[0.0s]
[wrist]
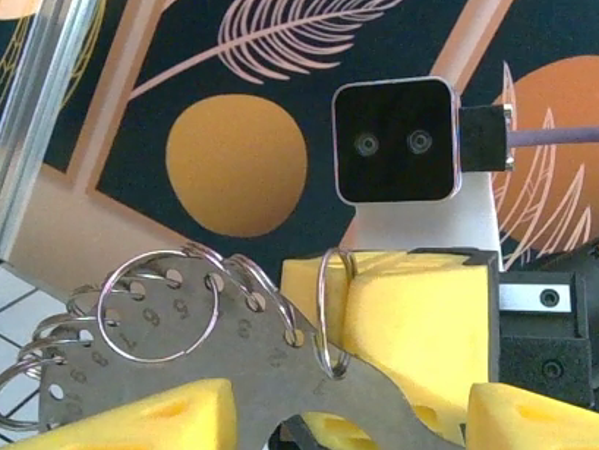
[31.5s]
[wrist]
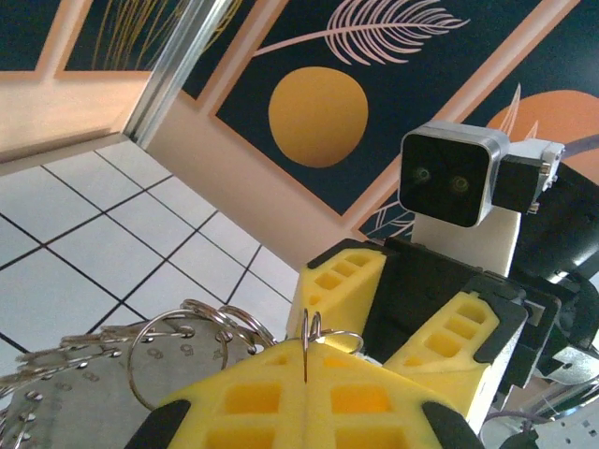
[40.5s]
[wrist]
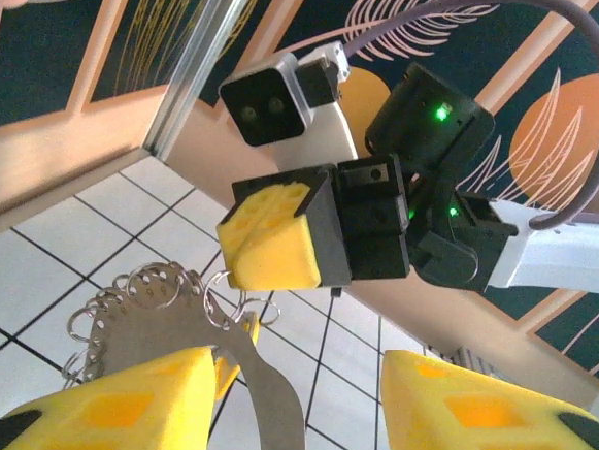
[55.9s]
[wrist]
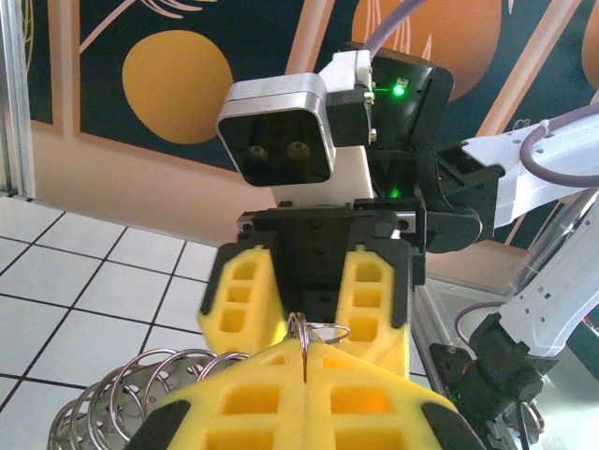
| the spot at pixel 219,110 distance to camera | 61.5 centimeters |
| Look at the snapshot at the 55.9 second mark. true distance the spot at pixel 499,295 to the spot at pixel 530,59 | 48.3 centimeters |
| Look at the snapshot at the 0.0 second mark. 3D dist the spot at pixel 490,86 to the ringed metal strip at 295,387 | 56.8 centimeters |
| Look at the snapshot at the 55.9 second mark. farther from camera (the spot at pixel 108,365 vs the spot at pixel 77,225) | The spot at pixel 77,225 |
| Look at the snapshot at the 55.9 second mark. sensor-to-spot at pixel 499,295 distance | 81.3 centimeters |
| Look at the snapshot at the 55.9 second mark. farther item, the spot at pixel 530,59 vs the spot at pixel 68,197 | The spot at pixel 68,197 |
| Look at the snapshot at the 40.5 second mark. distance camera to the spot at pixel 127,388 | 7.2 centimeters |
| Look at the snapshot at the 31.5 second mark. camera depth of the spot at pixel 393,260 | 19.0 centimeters |
